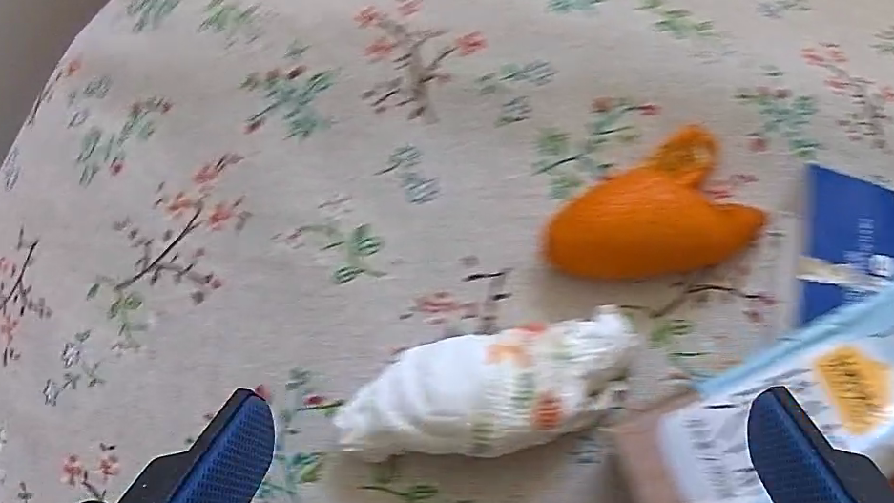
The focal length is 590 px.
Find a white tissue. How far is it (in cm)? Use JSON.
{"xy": [516, 387], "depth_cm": 16.0}
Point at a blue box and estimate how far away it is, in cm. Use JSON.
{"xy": [861, 228], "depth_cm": 19.7}
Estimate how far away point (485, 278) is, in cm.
20.1
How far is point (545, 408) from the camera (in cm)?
16.0
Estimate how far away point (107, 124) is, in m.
0.214
